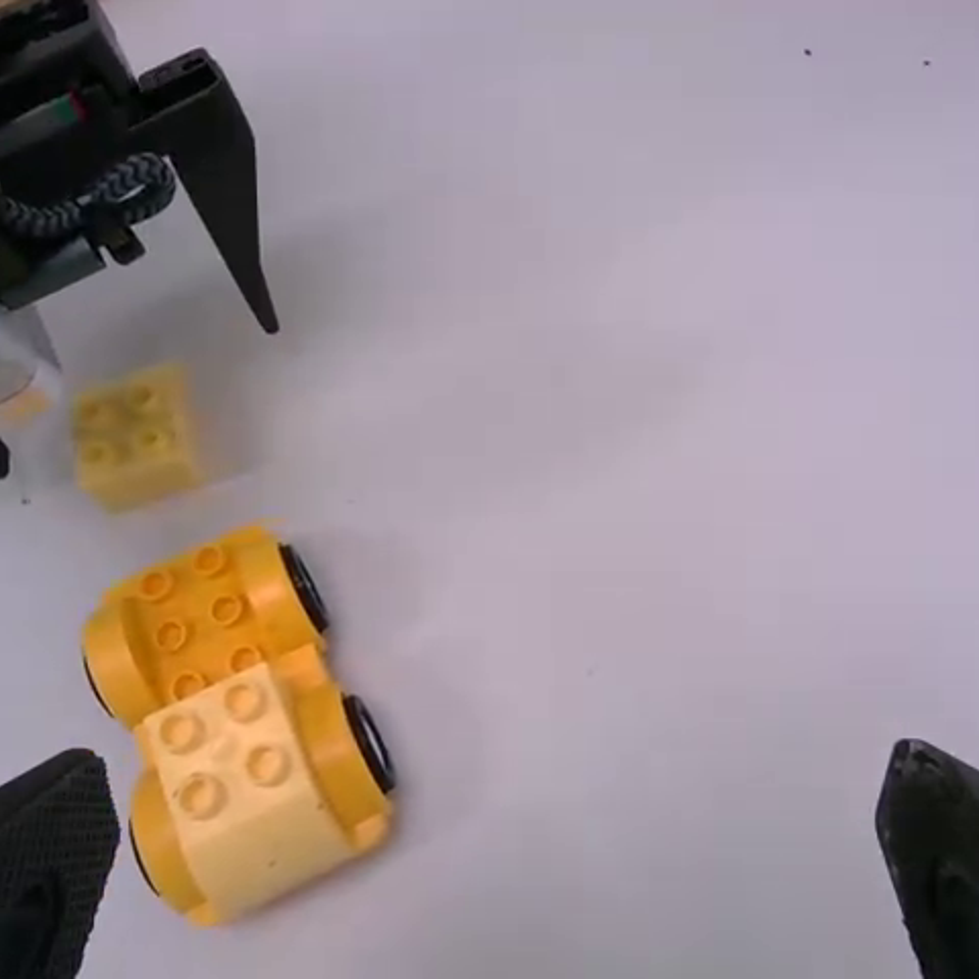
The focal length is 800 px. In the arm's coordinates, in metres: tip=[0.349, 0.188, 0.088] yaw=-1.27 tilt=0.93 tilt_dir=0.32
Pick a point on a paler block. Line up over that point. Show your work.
Paler block: pixel (243, 784)
Where the gripper would land: (514, 857)
Gap right in the picture ≈ -0.060 m
Gap up in the picture ≈ 0.013 m
Picture right, in the arm's axes = (cos(yaw), sin(yaw)) = (cos(-1.27), sin(-1.27)) = (0.296, -0.955)
Picture up, in the arm's axes = (-sin(yaw), cos(yaw)) = (0.955, 0.296)
Move = gap right × picture right + gap up × picture up = -0.060 × (0.296, -0.955) + 0.013 × (0.955, 0.296) = (-0.005, 0.061) m
Goal = tip + move = (0.349, 0.188) + (-0.005, 0.061) = (0.344, 0.249) m
Length of the move = √((-0.005)² + 0.061²) = 0.061 m
Lined up already (within 0.02 m)? 0.061 ≥ 0.02, so no
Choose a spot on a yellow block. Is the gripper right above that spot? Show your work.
Yellow block: pixel (141, 437)
Where the gripper would land: (514, 857)
Gap right in the picture ≈ -0.111 m
Gap up in the picture ≈ 0.118 m
Picture right, in the arm's axes = (cos(yaw), sin(yaw)) = (cos(-1.27), sin(-1.27)) = (0.296, -0.955)
Picture up, in the arm's axes = (-sin(yaw), cos(yaw)) = (0.955, 0.296)
Move = gap right × picture right + gap up × picture up = -0.111 × (0.296, -0.955) + 0.118 × (0.955, 0.296) = (0.080, 0.141) m
Goal = tip + move = (0.349, 0.188) + (0.080, 0.141) = (0.429, 0.329) m
Length of the move = √(0.080² + 0.141²) = 0.162 m
Lined up (within 0.02 m)? 0.162 ≥ 0.02, so no
